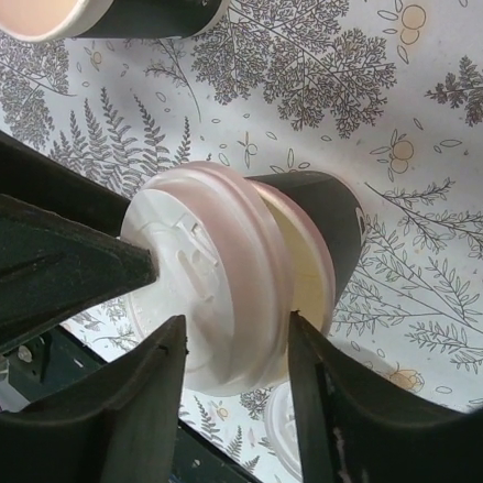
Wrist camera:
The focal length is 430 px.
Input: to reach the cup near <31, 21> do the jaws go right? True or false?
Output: false
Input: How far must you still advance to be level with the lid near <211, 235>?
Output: That'd be 1.0 centimetres.
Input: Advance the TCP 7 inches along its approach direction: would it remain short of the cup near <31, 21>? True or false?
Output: false
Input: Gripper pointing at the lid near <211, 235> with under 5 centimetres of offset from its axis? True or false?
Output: true
